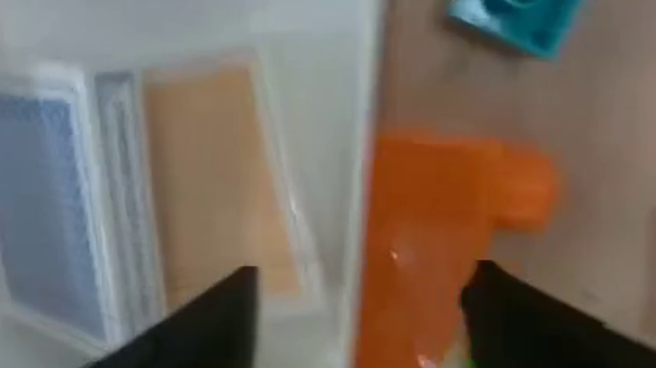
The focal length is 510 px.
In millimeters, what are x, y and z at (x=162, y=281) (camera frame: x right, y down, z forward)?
(-61, 36, 184)

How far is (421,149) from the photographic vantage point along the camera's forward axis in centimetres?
14.5

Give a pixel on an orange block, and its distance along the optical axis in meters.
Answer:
(439,270), 0.153 meters

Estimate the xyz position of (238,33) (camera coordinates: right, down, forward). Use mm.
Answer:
(-30, -51, 172)

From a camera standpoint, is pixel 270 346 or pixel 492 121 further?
pixel 270 346

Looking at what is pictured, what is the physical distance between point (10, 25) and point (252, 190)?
0.100 meters

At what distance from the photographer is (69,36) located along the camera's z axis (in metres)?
0.172

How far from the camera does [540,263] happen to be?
182mm

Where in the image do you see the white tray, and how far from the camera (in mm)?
(124,3), 171 mm

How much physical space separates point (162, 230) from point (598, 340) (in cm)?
15.6

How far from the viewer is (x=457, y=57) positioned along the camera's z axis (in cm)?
16.8

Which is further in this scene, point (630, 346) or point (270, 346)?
point (270, 346)

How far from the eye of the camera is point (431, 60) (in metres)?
0.169

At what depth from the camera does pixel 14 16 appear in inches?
6.72

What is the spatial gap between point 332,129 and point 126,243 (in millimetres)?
81

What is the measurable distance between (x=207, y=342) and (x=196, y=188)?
4.75 inches

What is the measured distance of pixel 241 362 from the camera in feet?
0.292

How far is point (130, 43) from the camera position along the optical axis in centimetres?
17.4

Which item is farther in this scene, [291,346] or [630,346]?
[291,346]
